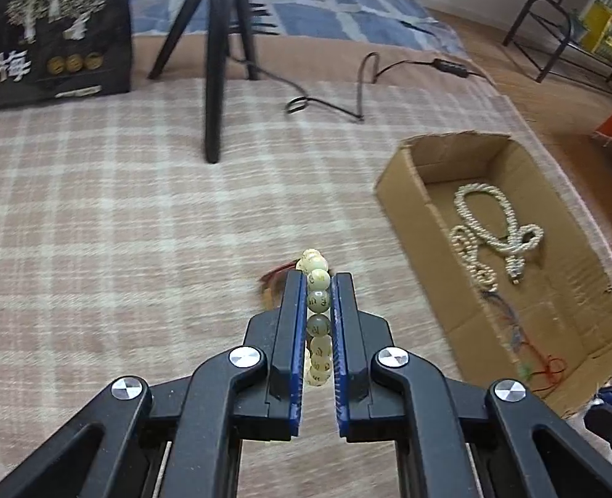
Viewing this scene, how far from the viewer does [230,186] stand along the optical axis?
310 mm

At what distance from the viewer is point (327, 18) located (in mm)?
551

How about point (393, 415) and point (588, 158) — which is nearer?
point (393, 415)

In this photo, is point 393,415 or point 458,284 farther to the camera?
point 458,284

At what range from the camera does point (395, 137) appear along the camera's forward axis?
0.399 meters

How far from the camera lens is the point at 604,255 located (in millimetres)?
381

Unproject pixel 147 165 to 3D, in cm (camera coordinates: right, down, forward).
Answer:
(-13.6, -6.7, 30.0)

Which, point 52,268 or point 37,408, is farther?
point 52,268

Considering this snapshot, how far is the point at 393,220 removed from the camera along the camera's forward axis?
1.058 feet

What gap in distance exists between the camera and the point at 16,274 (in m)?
0.219

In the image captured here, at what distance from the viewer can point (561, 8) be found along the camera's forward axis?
3.945ft

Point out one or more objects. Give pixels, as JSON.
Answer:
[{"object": "pale green bead bracelet", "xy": [318, 309]}]

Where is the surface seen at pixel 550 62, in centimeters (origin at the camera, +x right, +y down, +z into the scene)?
(117.5, -83.6, 137.3)

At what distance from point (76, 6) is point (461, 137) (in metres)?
0.383

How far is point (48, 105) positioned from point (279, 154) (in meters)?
0.243

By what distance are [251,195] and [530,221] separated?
289 mm

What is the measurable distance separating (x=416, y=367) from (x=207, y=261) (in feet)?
0.702

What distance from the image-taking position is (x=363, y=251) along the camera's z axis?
1.016ft
